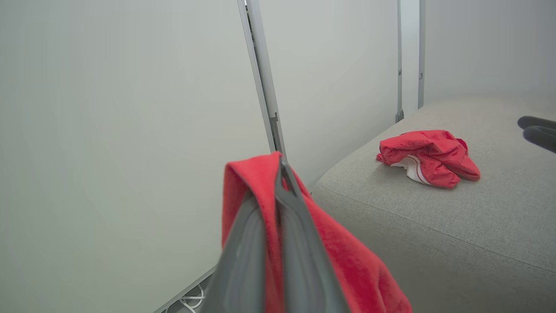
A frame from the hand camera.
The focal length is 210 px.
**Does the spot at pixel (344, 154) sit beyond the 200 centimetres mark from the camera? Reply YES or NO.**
NO.

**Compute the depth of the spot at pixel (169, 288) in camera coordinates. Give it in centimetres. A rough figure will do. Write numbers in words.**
Sixty-four centimetres.

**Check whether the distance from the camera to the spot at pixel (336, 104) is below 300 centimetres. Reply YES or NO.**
YES.

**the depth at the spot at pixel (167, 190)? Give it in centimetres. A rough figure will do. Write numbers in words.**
Sixty centimetres.

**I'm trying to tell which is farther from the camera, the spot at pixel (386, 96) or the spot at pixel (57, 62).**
The spot at pixel (386, 96).

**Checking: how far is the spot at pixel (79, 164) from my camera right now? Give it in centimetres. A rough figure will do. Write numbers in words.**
Forty-six centimetres.

